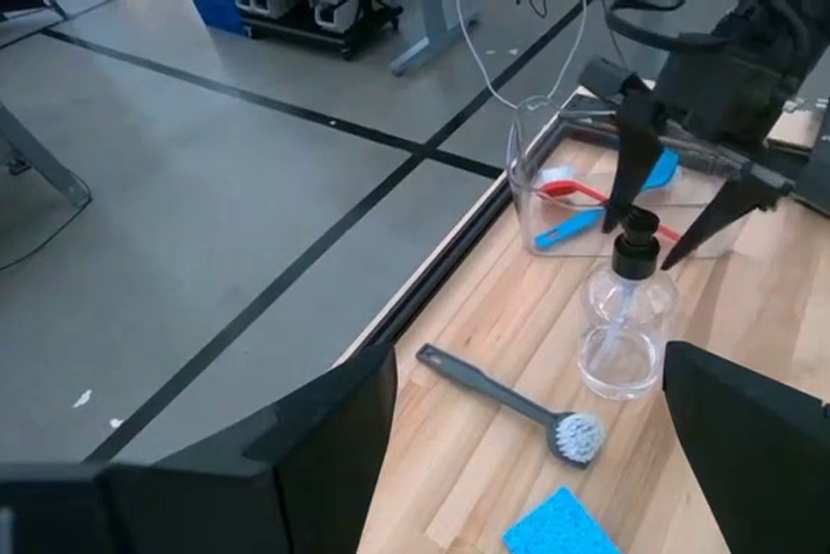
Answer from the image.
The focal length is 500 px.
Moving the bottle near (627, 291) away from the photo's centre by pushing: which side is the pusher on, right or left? left
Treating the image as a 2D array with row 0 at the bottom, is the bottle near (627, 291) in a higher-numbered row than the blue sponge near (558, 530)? yes
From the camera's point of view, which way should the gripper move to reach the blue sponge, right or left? right
